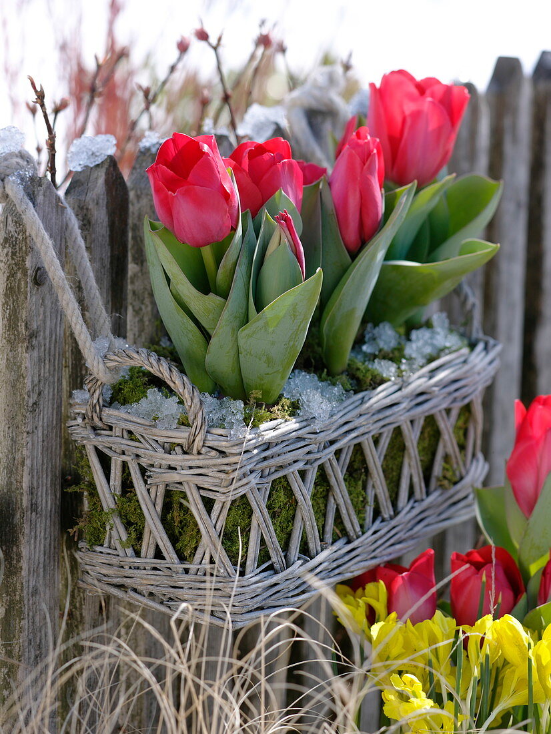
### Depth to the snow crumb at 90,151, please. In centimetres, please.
roughly 72.5 centimetres

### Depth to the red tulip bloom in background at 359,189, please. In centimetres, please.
roughly 68.4 centimetres

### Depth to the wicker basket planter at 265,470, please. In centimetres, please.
roughly 62.7 centimetres

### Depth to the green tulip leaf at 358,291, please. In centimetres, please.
roughly 68.7 centimetres

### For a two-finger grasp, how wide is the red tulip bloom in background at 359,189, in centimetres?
roughly 3.6 centimetres

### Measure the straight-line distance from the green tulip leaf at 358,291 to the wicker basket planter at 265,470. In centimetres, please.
roughly 14.8 centimetres

